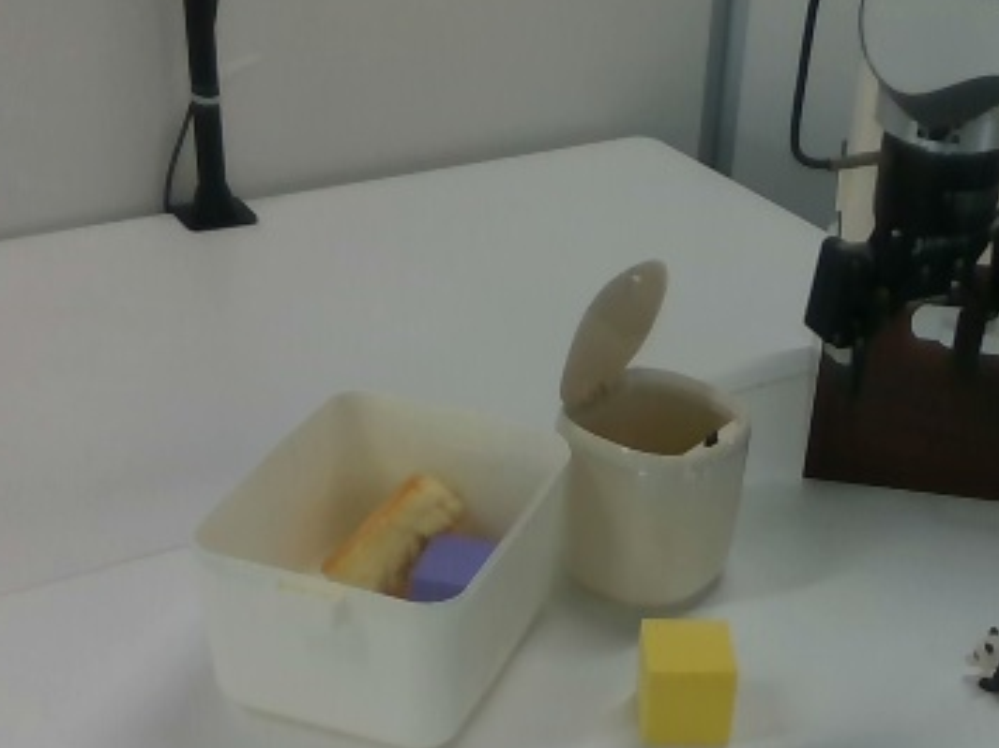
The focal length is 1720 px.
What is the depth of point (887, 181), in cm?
100.3
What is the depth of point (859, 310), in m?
1.055
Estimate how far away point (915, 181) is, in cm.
98.6
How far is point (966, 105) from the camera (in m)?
0.821
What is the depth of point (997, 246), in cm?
106.3
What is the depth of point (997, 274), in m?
1.093
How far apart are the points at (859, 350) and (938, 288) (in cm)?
6.2
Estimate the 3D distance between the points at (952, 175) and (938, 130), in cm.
3.6
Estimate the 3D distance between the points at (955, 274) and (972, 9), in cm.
27.4
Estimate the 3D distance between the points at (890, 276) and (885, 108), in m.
0.101
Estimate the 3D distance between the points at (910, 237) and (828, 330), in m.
0.072
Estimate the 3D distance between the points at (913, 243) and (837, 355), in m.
0.085
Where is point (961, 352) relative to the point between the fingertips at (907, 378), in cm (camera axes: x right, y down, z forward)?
3.6, -1.8, 1.4
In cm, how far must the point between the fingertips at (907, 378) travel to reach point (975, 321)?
5.5
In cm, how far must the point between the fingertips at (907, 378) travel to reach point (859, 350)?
6.1
